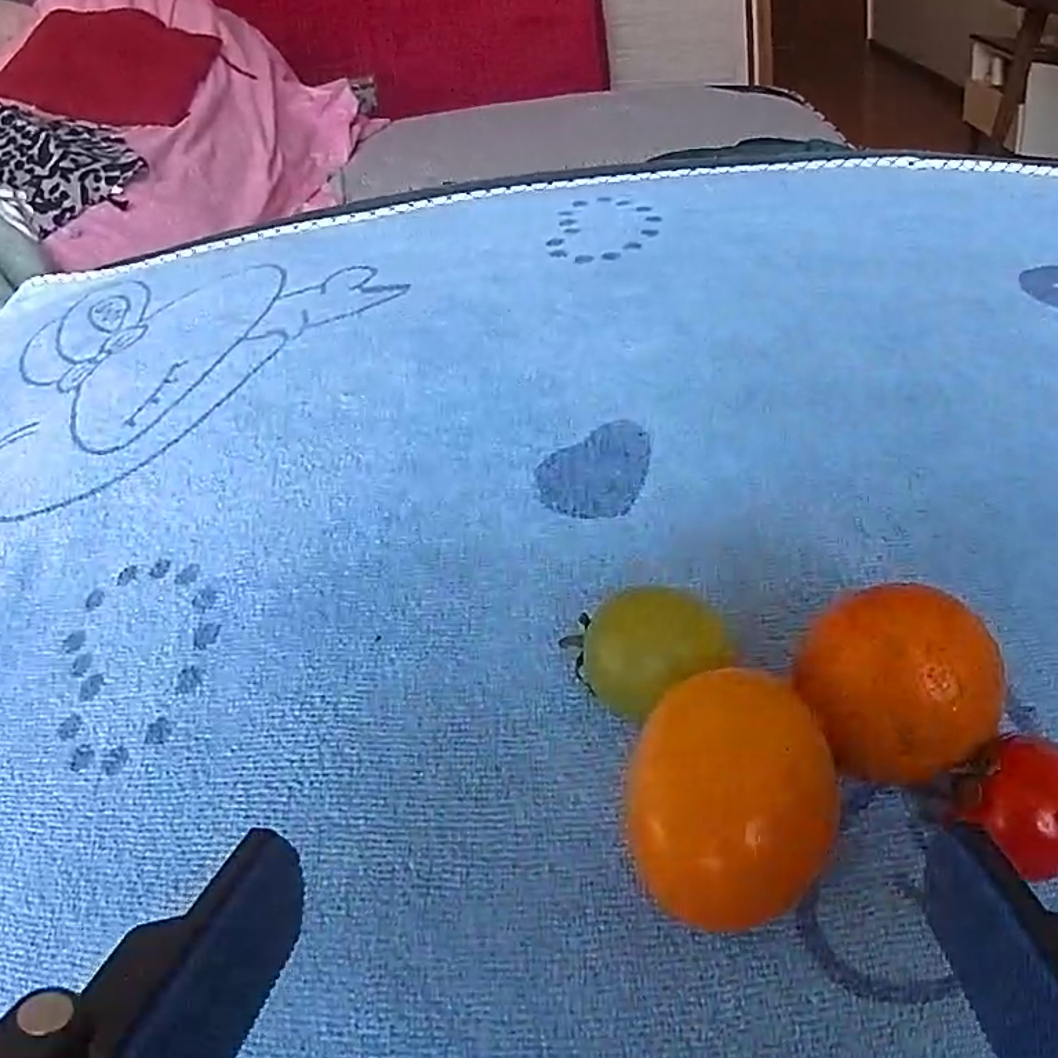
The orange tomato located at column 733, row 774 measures 0.04 metres across.
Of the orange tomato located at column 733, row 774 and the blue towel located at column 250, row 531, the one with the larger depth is the blue towel.
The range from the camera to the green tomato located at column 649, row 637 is 0.16 metres.
